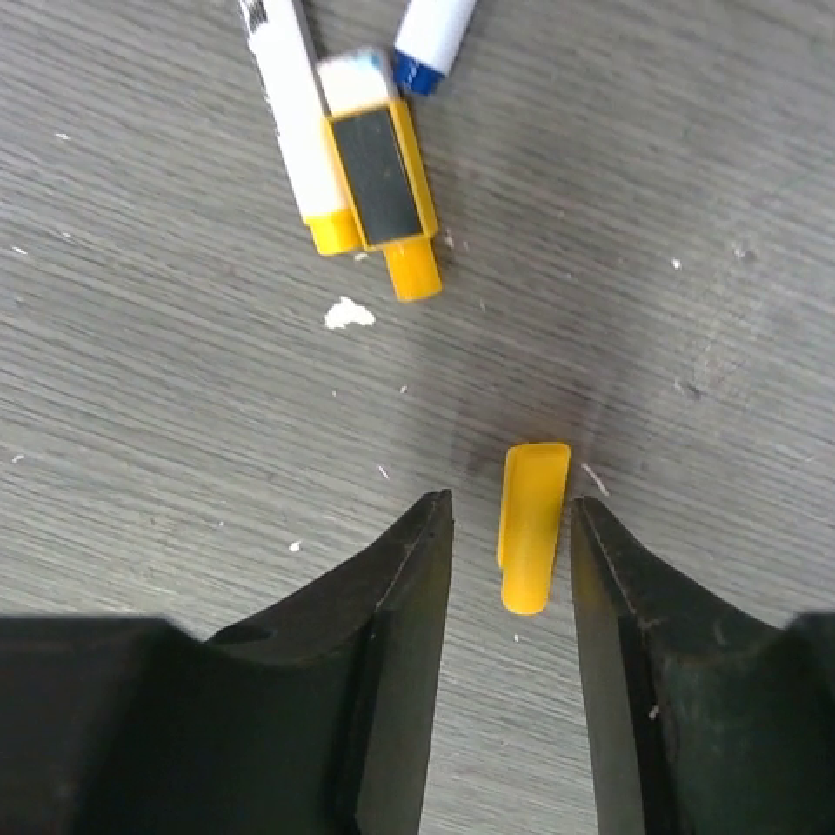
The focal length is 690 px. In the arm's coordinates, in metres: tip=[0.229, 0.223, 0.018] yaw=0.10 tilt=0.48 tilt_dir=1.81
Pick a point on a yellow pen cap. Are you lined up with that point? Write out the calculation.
Yellow pen cap: pixel (411, 260)
Where the gripper would land: (509, 505)
Offset right in the picture ≈ -0.018 m
Offset up in the picture ≈ 0.054 m
Picture right, in the arm's axes = (cos(yaw), sin(yaw)) = (cos(0.10), sin(0.10)) = (0.995, 0.100)
Picture up, in the arm's axes = (-sin(yaw), cos(yaw)) = (-0.100, 0.995)
Move = offset right · picture right + offset up · picture up = -0.018 · (0.995, 0.100) + 0.054 · (-0.100, 0.995) = (-0.023, 0.052) m
Target = tip + move = (0.229, 0.223) + (-0.023, 0.052) = (0.206, 0.275) m
Distance to move = √((-0.023)² + 0.052²) = 0.057 m
Lined up (within 0.02 m)? 0.057 ≥ 0.02, so no
